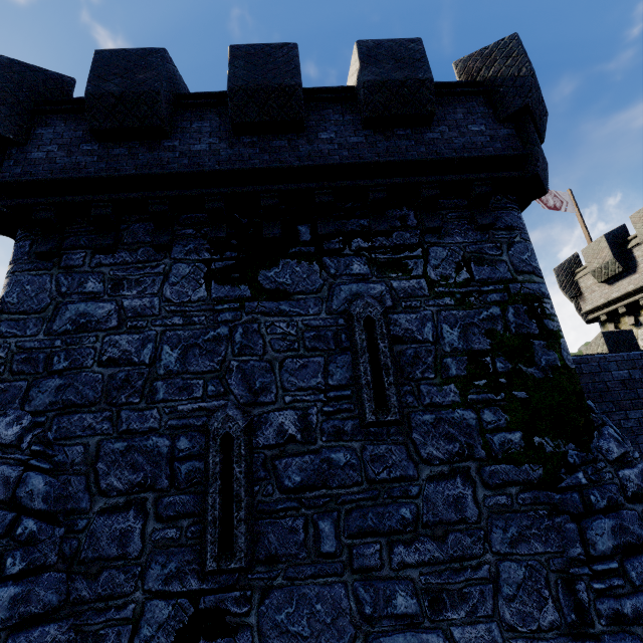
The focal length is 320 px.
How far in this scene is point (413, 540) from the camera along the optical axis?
14.6 feet

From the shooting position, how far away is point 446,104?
21.5 feet

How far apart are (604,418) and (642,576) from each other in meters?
2.11

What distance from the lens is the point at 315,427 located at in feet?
16.1

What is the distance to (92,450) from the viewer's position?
4750 millimetres

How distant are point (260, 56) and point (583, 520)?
30.9 ft

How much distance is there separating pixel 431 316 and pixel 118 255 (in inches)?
225

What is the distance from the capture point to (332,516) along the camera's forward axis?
4.52 m

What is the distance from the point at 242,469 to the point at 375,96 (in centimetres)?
683

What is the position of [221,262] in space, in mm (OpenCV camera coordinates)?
(-1810, -1064, 5820)

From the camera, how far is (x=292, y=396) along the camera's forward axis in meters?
5.06

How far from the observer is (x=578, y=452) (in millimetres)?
4852

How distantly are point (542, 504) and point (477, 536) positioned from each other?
3.48ft

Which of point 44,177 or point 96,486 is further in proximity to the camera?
point 44,177

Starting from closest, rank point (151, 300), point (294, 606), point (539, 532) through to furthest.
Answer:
point (294, 606) → point (539, 532) → point (151, 300)

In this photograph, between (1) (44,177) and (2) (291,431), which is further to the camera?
(1) (44,177)

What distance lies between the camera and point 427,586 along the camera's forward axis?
427cm

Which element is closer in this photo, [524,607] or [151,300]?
[524,607]

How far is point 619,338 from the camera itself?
1293cm

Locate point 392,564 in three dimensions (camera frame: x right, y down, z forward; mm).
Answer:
(958, 3281, 4348)

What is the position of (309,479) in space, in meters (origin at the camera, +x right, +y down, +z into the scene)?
(-0.17, 2.30, 4.67)

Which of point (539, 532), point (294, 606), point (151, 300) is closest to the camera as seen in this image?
point (294, 606)

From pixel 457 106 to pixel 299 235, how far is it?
4.23m
